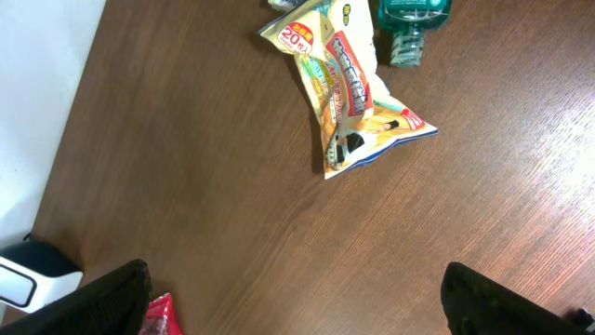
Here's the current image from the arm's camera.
gripper to the yellow packet: go left or go right? Right
The yellow packet: does the gripper go up or down in its camera picture to point straight at it? Up
Camera-to-yellow packet range? 0.306 m
